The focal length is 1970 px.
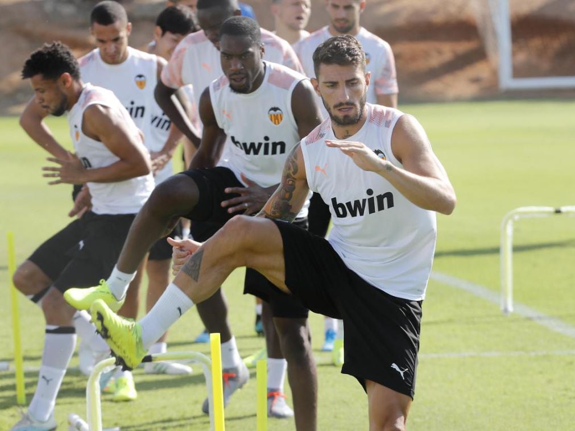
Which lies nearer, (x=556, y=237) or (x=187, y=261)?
(x=187, y=261)

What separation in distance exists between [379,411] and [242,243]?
1046 millimetres

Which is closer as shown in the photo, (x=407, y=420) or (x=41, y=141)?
(x=407, y=420)

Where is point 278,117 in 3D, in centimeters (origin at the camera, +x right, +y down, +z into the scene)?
(-6, -59, 1197)

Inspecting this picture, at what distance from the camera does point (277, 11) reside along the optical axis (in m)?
18.3

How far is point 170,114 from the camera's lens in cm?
1501

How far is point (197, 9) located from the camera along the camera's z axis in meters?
14.2

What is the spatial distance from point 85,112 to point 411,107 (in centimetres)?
5842

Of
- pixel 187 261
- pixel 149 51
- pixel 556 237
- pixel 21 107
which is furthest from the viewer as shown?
pixel 21 107

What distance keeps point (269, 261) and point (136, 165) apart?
11.6 feet

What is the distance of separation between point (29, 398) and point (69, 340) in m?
1.08

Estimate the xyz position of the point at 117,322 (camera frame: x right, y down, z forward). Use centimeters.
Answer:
(-82, 51, 946)

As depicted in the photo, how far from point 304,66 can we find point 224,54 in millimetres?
4764

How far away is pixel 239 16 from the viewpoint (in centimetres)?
1198

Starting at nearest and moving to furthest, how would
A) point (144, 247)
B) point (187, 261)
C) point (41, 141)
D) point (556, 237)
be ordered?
point (187, 261)
point (144, 247)
point (41, 141)
point (556, 237)

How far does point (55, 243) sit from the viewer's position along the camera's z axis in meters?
13.6

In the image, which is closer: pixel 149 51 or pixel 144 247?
pixel 144 247

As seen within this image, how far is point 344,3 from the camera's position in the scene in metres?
16.1

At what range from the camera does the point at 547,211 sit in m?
17.2

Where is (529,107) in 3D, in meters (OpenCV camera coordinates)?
(8.32, -3.70, 67.64)

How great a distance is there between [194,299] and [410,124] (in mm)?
1360

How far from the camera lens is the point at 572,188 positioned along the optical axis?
106 ft

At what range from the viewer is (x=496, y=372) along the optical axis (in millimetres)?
14448
